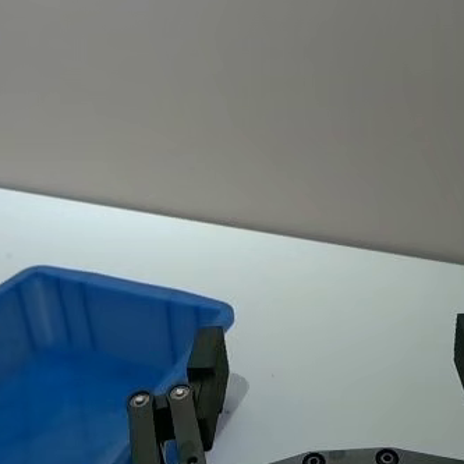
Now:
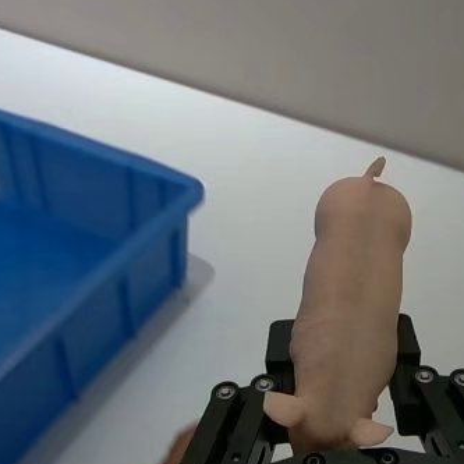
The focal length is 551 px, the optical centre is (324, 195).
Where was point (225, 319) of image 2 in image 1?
[263, 425]
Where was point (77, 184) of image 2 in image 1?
[121, 322]
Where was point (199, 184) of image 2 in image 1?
[229, 306]
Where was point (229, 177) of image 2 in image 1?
[248, 298]
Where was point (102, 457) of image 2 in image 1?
out of view
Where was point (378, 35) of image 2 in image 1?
[360, 157]
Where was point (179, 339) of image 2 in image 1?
[225, 448]
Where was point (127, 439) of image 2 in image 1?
out of view
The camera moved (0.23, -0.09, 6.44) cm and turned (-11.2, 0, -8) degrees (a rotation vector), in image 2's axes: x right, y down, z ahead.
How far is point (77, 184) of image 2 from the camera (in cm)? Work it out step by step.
In image 1: (121, 322)
Lens distortion: small
Corrected for the turn = (121, 322) rotated by (11.2, 0, 8) degrees = (117, 184)
Disparity in x = 117 − 77 = 40 px
Pixels from centre = 117 − 324 = -207 px
Depth = (focal length × move right − pixels from centre × move ahead) / disparity = (551 × 0.23 − (-207) × 6.44) / 40 = (126.73 − (-1333.08)) / 40 = 1459.81 / 40 = 36.5 cm
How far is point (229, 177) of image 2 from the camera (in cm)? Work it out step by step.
In image 1: (248, 298)
Lens distortion: small
Corrected for the turn = (248, 298) rotated by (11.2, 0, 8) degrees = (243, 178)
Disparity in x = 243 − 229 = 14 px
Pixels from centre = 243 − 324 = -81 px
Depth = (focal length × move right − pixels from centre × move ahead) / disparity = (551 × 0.23 − (-81) × 6.44) / 14 = (126.73 − (-521.64)) / 14 = 648.37 / 14 = 46.3 cm
